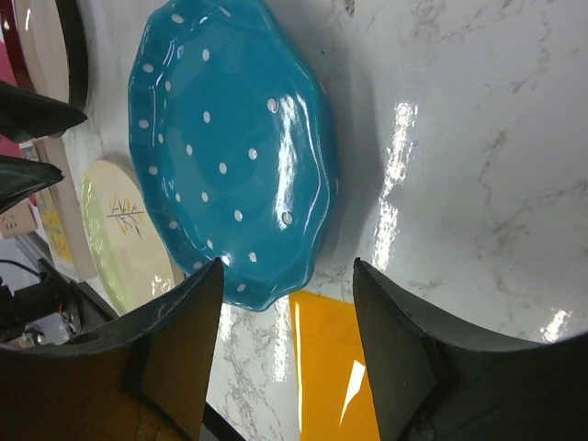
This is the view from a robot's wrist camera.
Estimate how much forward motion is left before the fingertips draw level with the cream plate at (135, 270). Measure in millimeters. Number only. 140
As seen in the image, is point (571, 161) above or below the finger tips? above
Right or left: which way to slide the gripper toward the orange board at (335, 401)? right
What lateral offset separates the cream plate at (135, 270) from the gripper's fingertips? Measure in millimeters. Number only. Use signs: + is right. -174
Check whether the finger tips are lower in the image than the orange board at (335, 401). no
